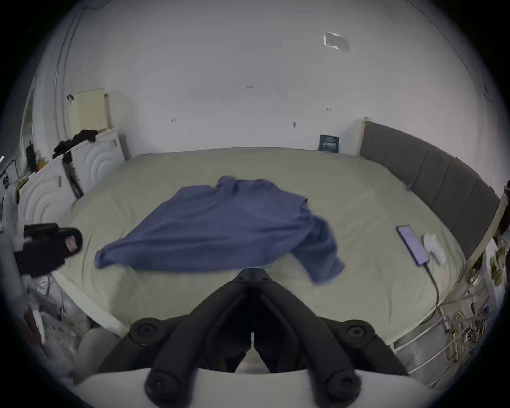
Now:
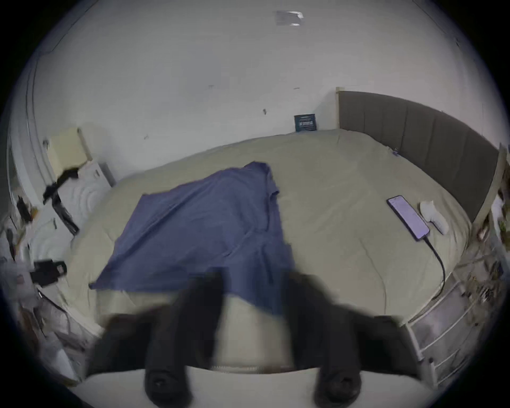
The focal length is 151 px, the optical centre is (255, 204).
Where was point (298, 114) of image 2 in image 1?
[324, 134]
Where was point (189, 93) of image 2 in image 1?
[227, 89]
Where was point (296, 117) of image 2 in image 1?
[321, 136]
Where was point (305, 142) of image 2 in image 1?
[329, 162]
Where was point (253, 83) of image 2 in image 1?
[289, 95]
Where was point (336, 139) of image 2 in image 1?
[357, 165]
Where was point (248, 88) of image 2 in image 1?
[284, 98]
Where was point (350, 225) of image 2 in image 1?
[365, 242]
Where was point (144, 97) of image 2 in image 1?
[182, 81]
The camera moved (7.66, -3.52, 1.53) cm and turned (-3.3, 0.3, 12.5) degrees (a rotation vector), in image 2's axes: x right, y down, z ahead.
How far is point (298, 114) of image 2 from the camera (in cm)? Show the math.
Match in image 1: (324, 134)
Lens distortion: too large to triangulate
Depth ≈ 100.4 cm
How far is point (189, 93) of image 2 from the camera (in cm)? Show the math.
Match in image 1: (227, 89)
Lens distortion: too large to triangulate
Depth ≈ 82.1 cm
